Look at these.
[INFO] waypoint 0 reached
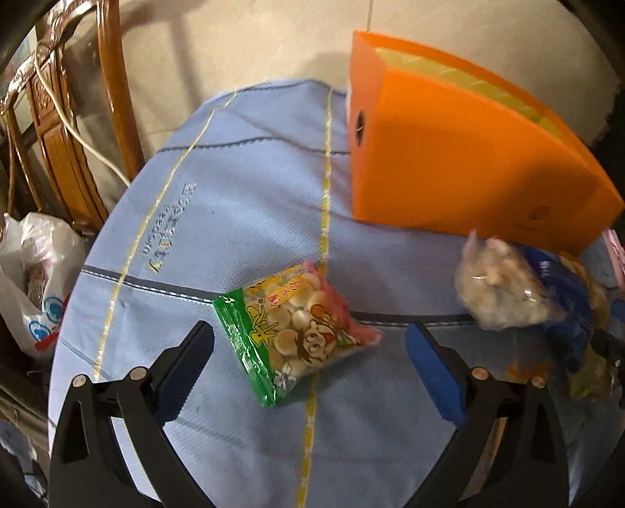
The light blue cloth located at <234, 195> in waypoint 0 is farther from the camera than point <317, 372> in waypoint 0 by 2.5 inches.
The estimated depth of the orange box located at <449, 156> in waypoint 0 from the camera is 4.2 inches.
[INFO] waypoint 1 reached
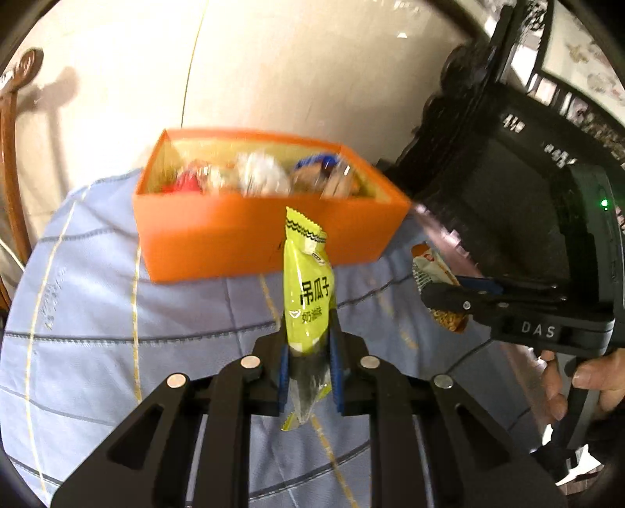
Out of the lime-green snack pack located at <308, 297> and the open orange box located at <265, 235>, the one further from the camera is the open orange box.
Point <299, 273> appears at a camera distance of 3.6 inches.
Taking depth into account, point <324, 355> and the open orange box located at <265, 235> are 6.6 inches apart.
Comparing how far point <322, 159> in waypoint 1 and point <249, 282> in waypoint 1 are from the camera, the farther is point <322, 159> in waypoint 1.
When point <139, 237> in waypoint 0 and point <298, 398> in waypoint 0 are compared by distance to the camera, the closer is point <298, 398> in waypoint 0.
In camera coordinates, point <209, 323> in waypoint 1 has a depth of 8.9 inches.
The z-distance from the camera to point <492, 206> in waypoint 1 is 15.4 inches.
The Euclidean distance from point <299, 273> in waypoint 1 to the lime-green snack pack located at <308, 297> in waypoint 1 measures 0.4 inches.
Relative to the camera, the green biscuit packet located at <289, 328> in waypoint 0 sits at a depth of 4.7 inches.
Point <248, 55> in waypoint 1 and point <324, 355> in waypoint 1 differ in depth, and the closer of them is point <324, 355> in waypoint 1.
